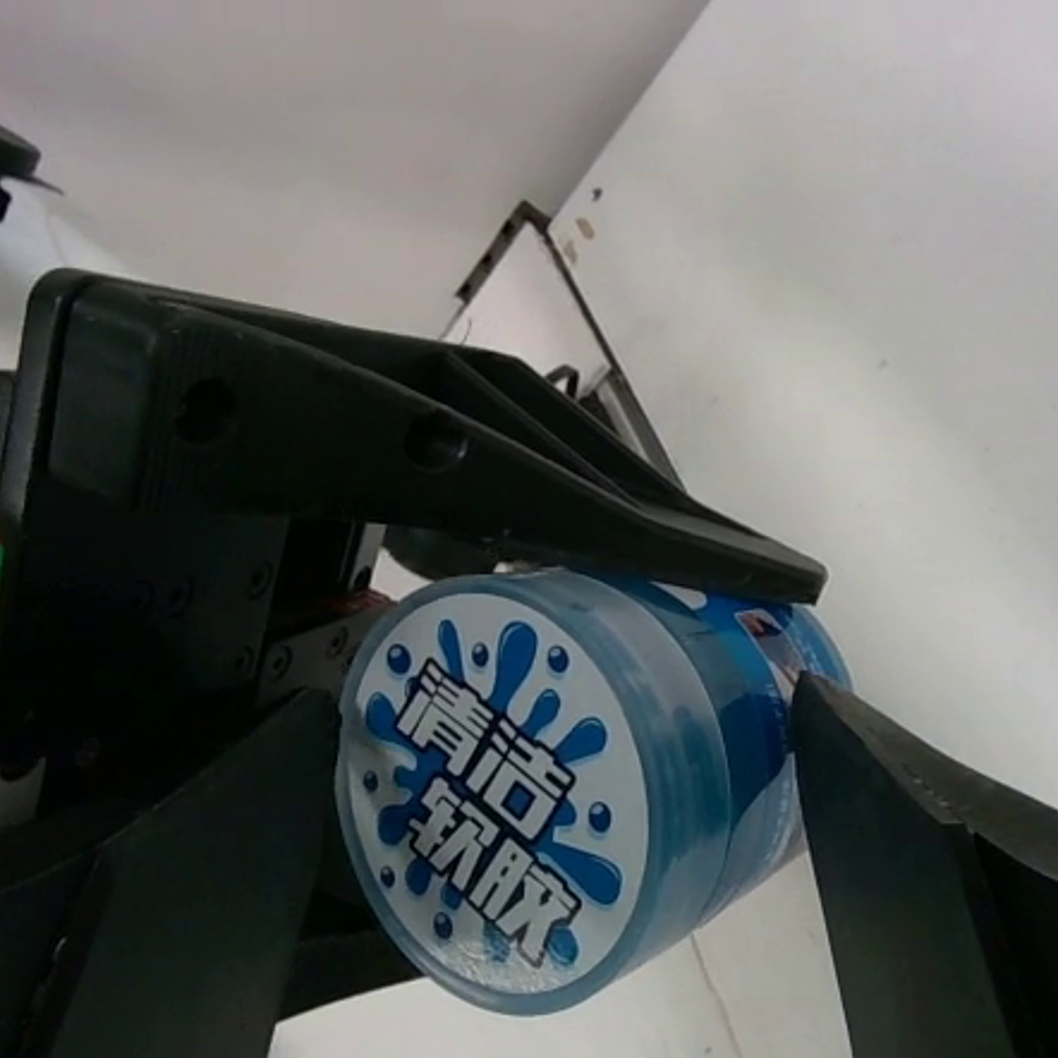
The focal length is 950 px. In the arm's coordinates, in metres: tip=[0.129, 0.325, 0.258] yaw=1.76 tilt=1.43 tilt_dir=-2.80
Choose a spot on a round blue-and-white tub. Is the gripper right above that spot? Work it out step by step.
Round blue-and-white tub: at (544, 803)
Going straight down, the gripper lands at: (562, 703)
Offset right in the image ~ 0.007 m
Offset up in the image ~ -0.019 m
Image right, in the arm's axes = (cos(yaw), sin(yaw)) = (cos(1.76), sin(1.76)) = (-0.188, 0.982)
Image up, in the arm's axes = (-sin(yaw), cos(yaw)) = (-0.982, -0.188)
Move = offset right * image right + offset up * image up = 0.007 * (-0.188, 0.982) + (-0.019) * (-0.982, -0.188) = (0.017, 0.010) m
New position = tip + move = (0.129, 0.325) + (0.017, 0.010) = (0.146, 0.335) m
Distance to move = sqrt(0.017**2 + 0.010**2) = 0.01972 m
Lined up (within 0.02 m)? 0.01972 < 0.02, so yes
